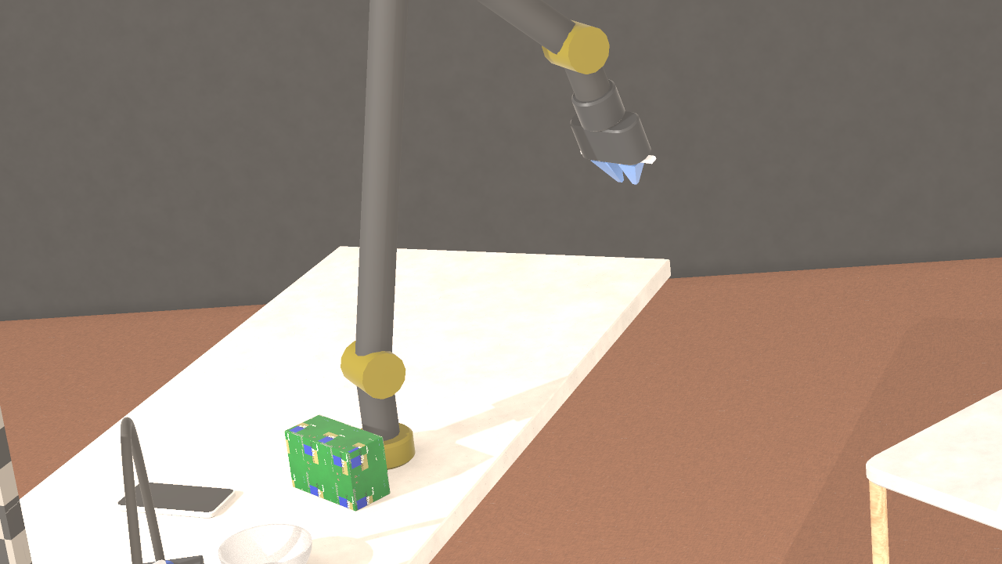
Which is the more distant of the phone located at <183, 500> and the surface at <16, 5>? the surface at <16, 5>
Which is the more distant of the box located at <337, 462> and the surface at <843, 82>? the surface at <843, 82>
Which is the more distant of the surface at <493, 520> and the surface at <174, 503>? the surface at <493, 520>
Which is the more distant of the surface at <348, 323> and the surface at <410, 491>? the surface at <348, 323>
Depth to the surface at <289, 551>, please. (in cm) 242 cm
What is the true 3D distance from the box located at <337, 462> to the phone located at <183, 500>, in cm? 22 cm
